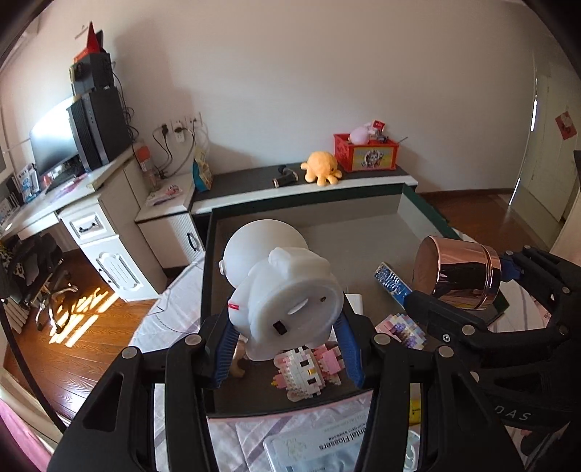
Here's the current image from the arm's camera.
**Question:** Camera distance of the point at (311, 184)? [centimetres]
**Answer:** 102.4 centimetres

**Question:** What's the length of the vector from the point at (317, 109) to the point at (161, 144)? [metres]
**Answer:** 0.869 metres

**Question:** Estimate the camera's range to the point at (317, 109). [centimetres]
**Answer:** 106.1 centimetres

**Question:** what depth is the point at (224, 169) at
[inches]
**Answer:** 47.3 inches

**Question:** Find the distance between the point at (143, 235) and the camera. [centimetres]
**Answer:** 95.0 centimetres

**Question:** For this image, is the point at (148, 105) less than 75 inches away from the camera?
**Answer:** yes

